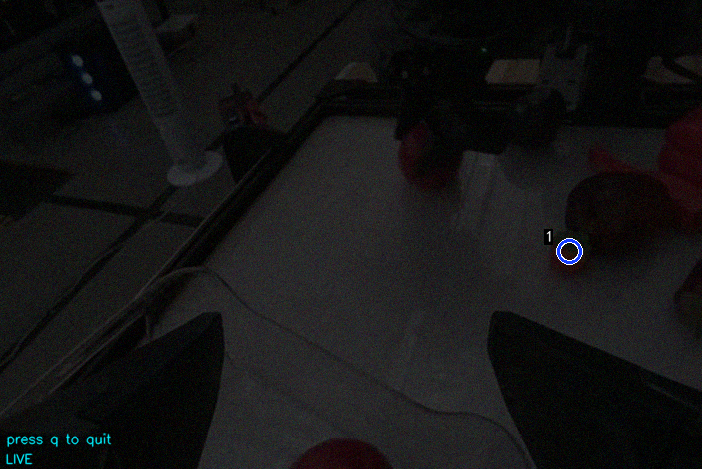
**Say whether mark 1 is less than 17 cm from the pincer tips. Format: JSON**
{"estimate": false}

